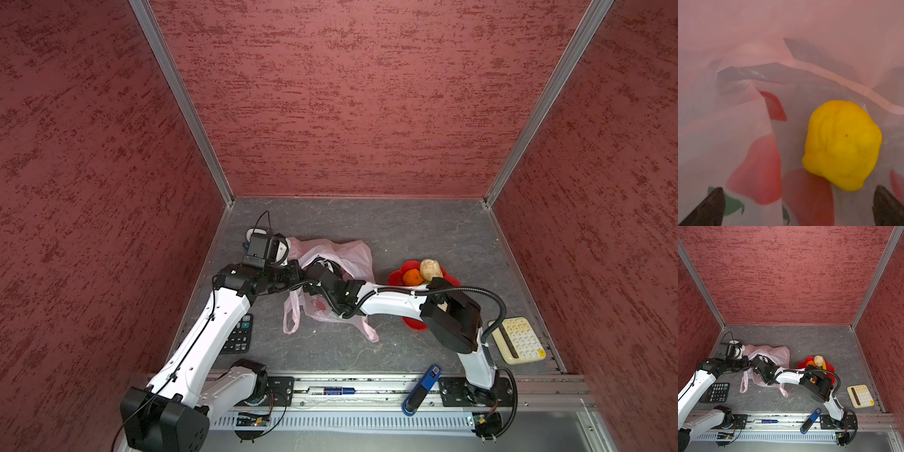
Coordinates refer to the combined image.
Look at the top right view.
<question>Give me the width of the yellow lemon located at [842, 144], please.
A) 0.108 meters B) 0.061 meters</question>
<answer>B</answer>
